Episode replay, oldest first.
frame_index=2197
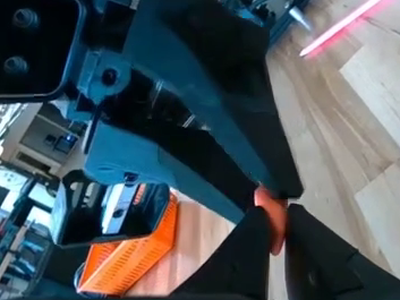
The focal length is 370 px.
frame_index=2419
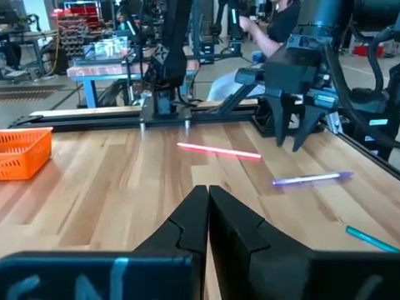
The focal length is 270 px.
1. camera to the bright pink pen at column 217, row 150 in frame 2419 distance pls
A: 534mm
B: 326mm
A
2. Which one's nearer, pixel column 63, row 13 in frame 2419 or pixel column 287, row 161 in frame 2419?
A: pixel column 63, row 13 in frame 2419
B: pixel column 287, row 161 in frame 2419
B
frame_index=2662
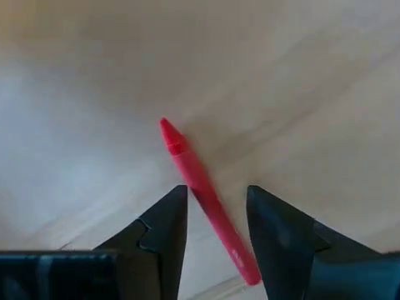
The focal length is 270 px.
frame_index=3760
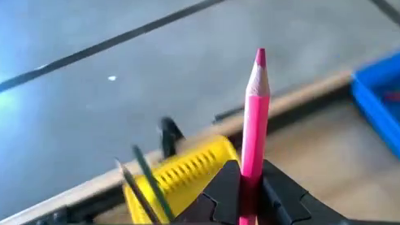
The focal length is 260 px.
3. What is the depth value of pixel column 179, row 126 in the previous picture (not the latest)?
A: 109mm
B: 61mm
A
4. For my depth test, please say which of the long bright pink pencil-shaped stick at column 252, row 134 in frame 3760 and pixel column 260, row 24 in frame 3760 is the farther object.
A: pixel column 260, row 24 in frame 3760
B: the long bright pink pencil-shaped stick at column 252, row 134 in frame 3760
A
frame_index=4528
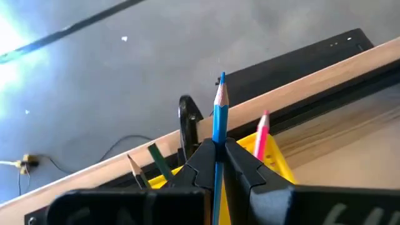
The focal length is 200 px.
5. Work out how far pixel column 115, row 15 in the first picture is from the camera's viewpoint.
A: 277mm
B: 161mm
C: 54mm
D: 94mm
B
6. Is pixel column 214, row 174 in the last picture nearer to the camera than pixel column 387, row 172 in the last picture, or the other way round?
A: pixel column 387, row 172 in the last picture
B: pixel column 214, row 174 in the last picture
B
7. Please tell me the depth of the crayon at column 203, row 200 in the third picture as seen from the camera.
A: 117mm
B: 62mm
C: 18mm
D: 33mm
A
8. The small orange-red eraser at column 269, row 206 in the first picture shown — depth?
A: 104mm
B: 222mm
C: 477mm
A
